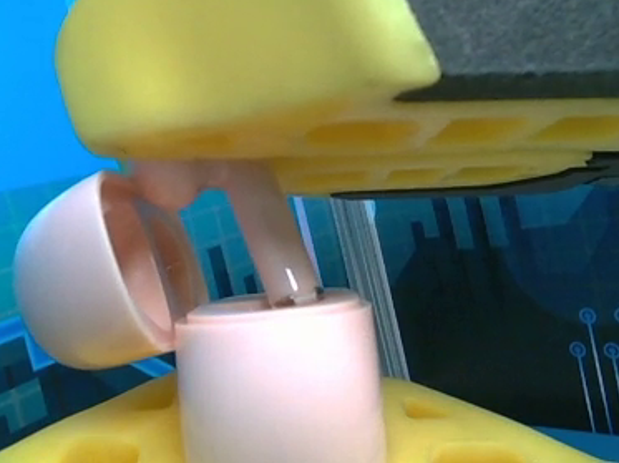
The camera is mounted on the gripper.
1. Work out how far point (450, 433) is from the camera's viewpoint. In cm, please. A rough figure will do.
Estimated at 7 centimeters.
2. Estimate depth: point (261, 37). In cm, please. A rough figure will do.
That's 5 centimeters.
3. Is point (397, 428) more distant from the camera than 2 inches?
Yes.
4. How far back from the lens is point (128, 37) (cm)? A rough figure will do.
Its depth is about 6 centimeters.
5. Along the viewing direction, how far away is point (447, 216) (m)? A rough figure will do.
I'd estimate 0.80 meters.
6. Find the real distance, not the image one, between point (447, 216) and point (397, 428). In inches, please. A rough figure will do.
Approximately 29 inches.
